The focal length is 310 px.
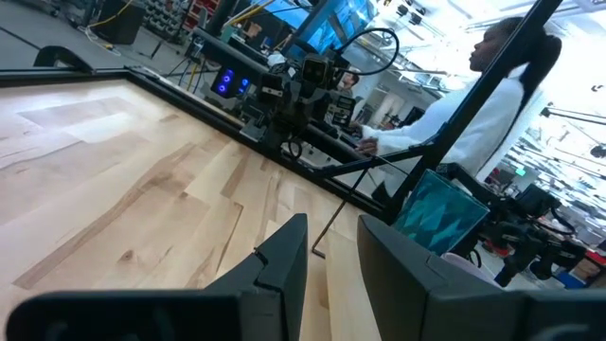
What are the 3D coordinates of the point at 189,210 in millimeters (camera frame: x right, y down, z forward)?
(-160, 51, 423)

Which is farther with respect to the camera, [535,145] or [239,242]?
[535,145]

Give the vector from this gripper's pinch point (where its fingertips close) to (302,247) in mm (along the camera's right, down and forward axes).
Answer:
(-11, 1, -25)

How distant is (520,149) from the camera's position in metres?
4.684

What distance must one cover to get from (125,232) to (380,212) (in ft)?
2.075

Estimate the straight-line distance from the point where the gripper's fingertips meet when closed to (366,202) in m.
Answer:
0.737

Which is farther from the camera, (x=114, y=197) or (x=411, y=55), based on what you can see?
(x=411, y=55)

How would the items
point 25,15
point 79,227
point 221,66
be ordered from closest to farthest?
point 79,227 → point 221,66 → point 25,15

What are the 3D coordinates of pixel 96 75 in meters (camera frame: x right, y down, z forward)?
(-0.423, -0.198, 0.612)

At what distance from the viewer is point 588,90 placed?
13.507ft

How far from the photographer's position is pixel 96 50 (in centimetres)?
339.9

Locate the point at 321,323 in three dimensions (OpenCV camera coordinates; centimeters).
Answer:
(1.8, 17.2, 35.1)

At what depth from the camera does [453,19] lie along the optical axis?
4709 millimetres

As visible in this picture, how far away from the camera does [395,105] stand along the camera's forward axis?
498.0 centimetres

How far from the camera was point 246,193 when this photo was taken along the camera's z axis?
544 mm

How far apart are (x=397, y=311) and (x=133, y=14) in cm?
523.4

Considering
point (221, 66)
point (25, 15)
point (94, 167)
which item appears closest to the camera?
point (94, 167)

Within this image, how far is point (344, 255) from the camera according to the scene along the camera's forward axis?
20.30 inches

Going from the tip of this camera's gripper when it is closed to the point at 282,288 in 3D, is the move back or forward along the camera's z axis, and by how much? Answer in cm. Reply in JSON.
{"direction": "back", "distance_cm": 5.1}

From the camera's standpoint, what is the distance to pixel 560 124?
4.366 metres

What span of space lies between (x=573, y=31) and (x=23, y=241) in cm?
504.8

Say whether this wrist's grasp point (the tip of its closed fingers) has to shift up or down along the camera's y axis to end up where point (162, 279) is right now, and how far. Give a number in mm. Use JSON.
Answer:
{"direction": "down", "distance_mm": 87}

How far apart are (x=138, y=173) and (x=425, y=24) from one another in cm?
547.5

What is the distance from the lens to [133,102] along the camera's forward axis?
60.9 cm

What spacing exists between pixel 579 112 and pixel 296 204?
5348 millimetres

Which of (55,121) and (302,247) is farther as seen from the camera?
(55,121)

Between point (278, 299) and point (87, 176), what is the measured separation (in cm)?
41.2
